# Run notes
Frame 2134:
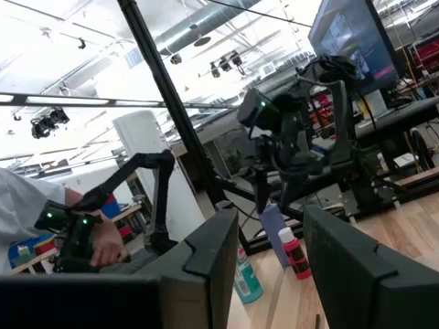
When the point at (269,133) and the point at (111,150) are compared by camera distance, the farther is the point at (111,150).
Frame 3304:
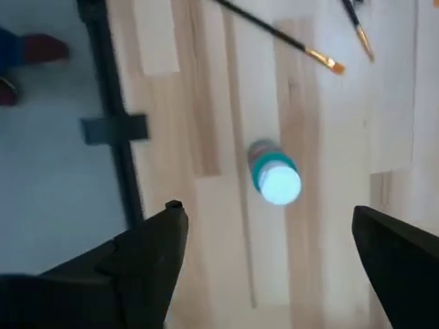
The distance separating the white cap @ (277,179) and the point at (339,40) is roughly 0.16 metres.
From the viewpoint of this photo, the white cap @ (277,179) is 0.19 metres away.
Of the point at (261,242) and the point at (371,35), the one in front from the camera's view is the point at (371,35).
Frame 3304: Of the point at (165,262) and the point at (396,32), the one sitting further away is the point at (396,32).
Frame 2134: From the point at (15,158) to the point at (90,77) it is 1.72 metres.
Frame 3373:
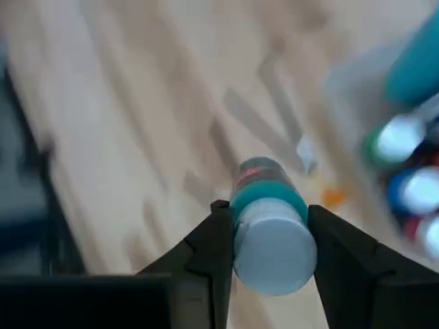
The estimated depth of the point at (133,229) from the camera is 0.37 metres.
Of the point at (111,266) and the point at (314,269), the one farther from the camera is the point at (111,266).
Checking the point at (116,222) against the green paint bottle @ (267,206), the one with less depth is the green paint bottle @ (267,206).
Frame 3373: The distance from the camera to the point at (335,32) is 0.32 metres.
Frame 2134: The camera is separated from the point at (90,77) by 4.10 metres.
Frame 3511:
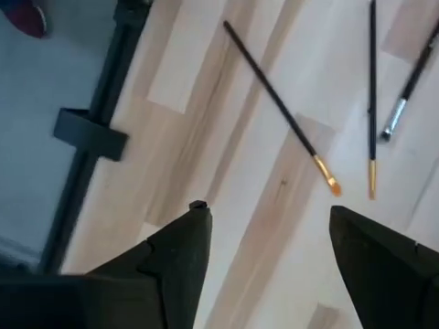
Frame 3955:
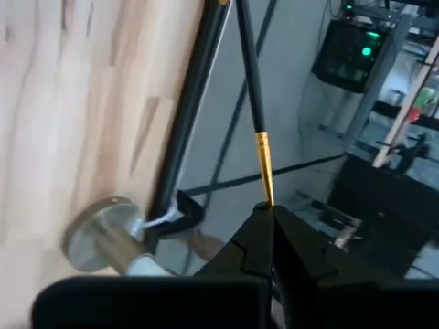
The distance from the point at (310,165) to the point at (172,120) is 3.63 metres.
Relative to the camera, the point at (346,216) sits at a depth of 3.30 metres.
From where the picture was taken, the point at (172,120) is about 0.39 metres away.
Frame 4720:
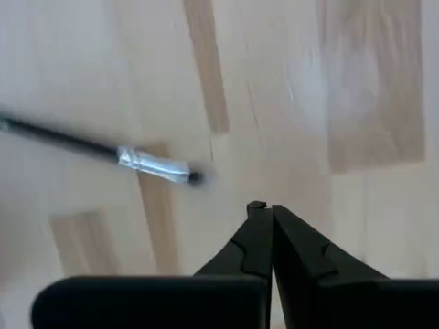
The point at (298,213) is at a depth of 0.13 metres.
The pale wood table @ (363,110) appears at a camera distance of 0.13 metres.
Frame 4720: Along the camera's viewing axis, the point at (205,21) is 0.12 metres out.
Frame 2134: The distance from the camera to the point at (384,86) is 0.98 metres.
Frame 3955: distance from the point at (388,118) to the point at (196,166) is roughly 2.21 metres
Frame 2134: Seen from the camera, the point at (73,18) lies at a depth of 3.12 metres.
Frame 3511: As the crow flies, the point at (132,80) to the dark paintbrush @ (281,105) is 0.12 metres.
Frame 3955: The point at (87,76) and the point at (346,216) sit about 3.47 metres from each other.
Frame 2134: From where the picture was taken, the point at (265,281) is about 0.63 metres away.
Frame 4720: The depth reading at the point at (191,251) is 0.14 metres.
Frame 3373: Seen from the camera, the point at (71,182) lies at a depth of 0.40 metres.
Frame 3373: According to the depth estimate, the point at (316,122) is 0.32 metres from the camera.
